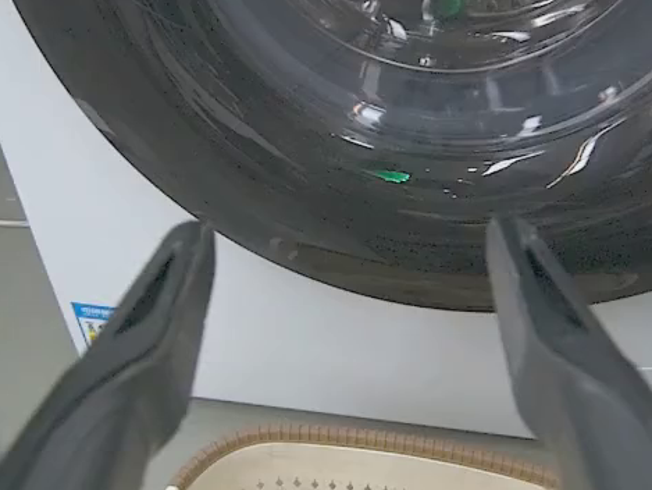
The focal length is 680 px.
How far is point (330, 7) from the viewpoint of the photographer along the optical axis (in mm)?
408

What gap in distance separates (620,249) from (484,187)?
85 mm

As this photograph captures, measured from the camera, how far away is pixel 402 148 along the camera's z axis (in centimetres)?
41.7

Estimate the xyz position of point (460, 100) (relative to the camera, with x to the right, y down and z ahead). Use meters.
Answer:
(0.082, -0.090, 0.414)

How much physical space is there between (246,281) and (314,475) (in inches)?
5.89

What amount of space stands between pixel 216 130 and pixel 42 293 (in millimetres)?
496

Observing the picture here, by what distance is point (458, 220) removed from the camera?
0.399 metres

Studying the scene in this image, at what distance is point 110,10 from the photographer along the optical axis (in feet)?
1.217

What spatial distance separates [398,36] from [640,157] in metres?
0.160

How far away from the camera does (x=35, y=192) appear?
0.512m

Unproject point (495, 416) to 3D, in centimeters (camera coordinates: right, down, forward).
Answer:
(14.3, 14.7, 58.4)

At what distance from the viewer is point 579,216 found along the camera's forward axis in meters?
0.377

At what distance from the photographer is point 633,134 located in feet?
1.174

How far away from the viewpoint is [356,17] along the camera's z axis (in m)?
0.410

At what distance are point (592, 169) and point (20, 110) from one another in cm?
37.1

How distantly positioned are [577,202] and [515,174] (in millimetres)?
39

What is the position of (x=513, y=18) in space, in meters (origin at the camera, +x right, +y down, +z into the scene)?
(0.110, -0.134, 0.390)

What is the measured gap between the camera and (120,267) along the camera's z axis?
547mm
